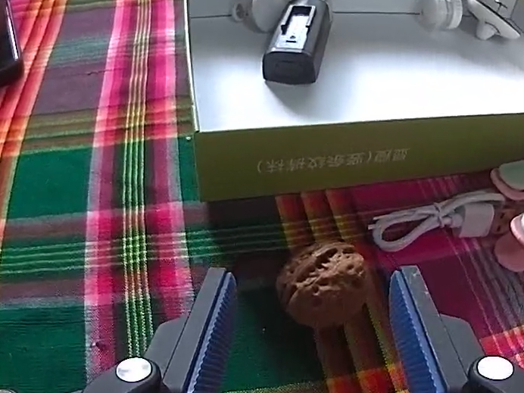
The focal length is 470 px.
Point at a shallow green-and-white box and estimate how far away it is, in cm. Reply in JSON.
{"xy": [388, 154], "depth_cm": 17.5}
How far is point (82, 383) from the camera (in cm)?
12.2
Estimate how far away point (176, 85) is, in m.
0.222
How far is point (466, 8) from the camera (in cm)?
30.2
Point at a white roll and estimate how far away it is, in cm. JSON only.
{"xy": [439, 10], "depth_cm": 27.4}
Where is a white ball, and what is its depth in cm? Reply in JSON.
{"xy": [267, 2], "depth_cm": 24.4}
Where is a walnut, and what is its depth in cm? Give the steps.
Location: (324, 294)
Edges: (285, 308), (365, 262)
Span in pixels = √((365 − 285)² + (308 − 262)²) = 92 px
True span ≈ 2.8 cm
Depth = focal length × true span / span in pixels = 470 × 2.8 / 92 = 14.3 cm
